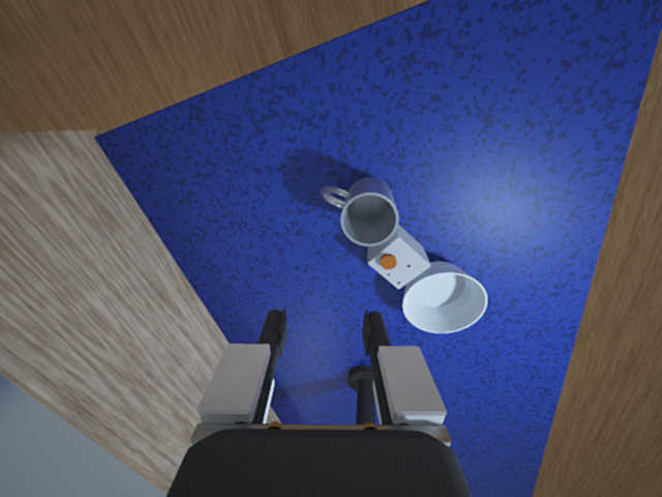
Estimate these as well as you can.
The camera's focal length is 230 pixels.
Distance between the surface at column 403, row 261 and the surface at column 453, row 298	168 mm
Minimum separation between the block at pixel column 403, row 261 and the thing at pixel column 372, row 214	19 mm
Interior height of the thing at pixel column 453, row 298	52 mm
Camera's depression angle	60 deg
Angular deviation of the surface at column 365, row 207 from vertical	90 deg
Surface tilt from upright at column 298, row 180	90 deg
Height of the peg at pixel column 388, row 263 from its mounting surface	8 mm
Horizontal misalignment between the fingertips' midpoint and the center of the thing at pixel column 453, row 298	221 mm
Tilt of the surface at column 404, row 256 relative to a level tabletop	0 deg
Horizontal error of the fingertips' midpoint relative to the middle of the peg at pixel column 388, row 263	91 mm
